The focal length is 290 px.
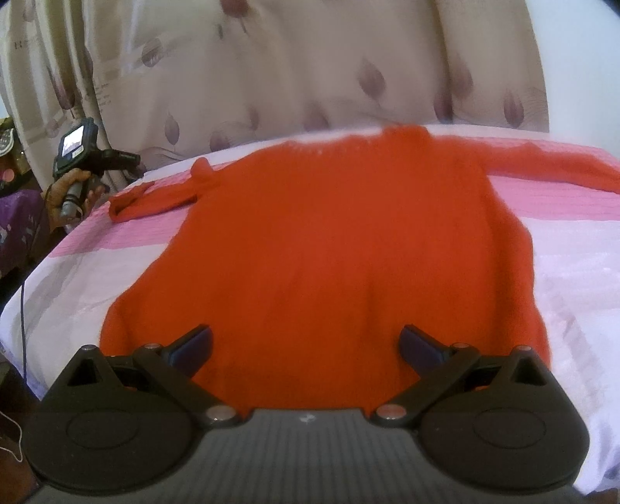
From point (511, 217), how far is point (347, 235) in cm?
15.7

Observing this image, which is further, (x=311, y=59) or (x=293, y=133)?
(x=293, y=133)

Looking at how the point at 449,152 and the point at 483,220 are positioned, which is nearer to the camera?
the point at 483,220

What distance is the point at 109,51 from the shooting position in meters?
0.467

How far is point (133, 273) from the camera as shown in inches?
11.15

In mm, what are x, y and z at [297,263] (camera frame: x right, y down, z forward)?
(-6, 5, 234)

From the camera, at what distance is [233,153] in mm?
610

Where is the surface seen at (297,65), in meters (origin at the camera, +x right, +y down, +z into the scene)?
(-0.017, -0.401, 0.509)

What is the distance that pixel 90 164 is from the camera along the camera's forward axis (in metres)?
0.366

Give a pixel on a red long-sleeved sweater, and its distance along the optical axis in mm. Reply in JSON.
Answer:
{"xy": [329, 248], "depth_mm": 239}

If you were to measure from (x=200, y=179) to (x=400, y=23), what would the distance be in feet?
1.611

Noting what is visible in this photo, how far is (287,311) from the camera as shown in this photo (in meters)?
0.194

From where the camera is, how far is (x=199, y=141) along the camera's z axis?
0.667 m

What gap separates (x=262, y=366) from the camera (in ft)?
0.531

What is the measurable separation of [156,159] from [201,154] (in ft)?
0.506

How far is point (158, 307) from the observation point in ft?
0.727

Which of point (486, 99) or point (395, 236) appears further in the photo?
point (486, 99)

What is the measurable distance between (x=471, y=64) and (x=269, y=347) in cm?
58.6
